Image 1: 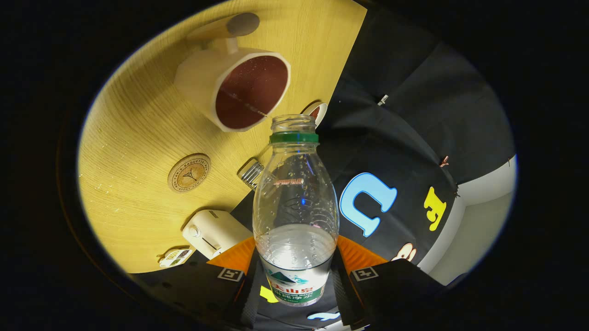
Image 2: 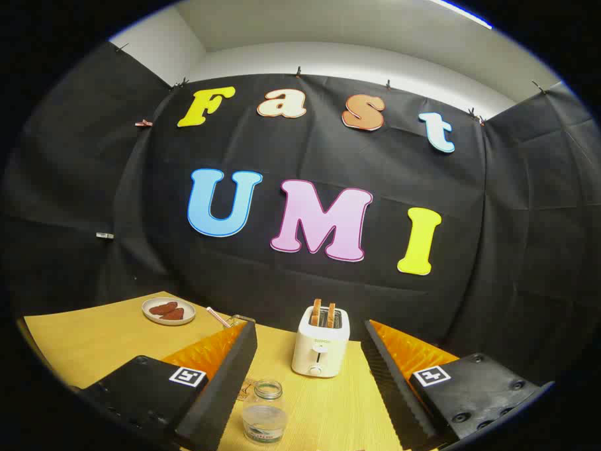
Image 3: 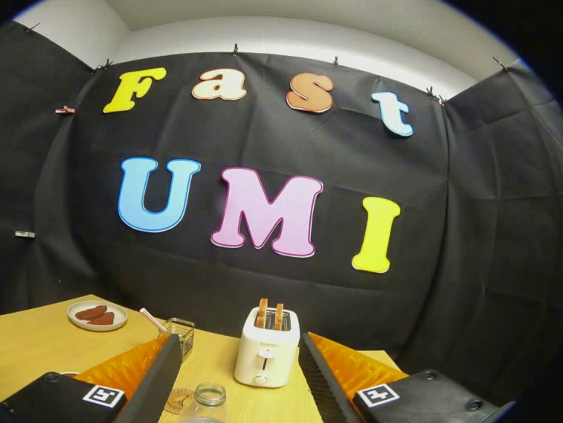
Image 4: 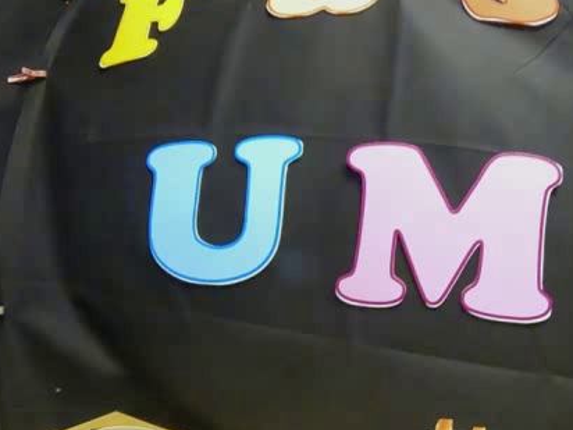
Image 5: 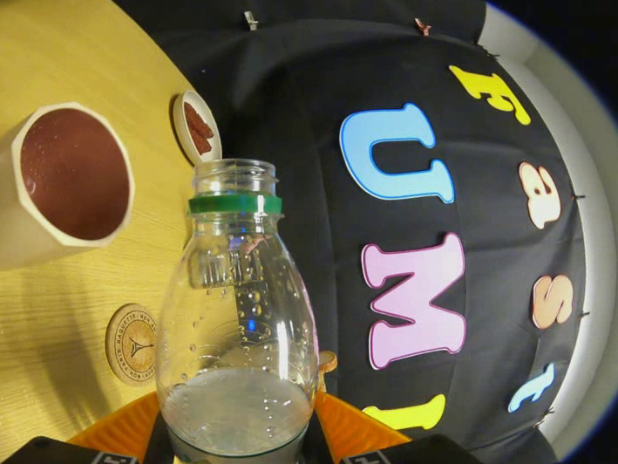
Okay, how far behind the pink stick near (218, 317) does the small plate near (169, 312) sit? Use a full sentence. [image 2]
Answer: How much farther the small plate near (169, 312) is than the pink stick near (218, 317) from the camera: 12.8 centimeters.
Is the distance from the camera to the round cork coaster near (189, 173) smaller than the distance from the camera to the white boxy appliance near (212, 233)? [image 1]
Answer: Yes
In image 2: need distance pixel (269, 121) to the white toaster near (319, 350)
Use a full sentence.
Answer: The straight-line distance between pixel (269, 121) and the white toaster near (319, 350) is 97.1 centimeters.
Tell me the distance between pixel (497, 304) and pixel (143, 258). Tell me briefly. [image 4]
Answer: distance from pixel (497, 304) to pixel (143, 258) is roughly 67.2 centimeters
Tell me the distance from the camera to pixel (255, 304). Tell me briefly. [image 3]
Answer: The image puts pixel (255, 304) at a depth of 73.0 centimeters.
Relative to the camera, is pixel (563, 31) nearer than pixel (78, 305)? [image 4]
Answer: Yes
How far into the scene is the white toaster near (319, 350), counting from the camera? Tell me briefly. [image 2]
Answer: The depth of the white toaster near (319, 350) is 40.0 centimeters.
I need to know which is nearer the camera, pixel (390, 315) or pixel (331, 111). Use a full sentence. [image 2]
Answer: Out of pixel (390, 315) and pixel (331, 111), closest to the camera is pixel (390, 315).
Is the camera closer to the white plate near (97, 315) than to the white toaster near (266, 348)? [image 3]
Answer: No
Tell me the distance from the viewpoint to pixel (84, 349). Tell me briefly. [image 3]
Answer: Looking through the camera, pixel (84, 349) is about 35.0 centimeters away.
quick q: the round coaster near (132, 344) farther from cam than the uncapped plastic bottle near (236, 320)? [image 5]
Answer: Yes
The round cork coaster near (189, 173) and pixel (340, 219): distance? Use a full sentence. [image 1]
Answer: The vector from the round cork coaster near (189, 173) to pixel (340, 219) has a length of 63.4 centimeters.
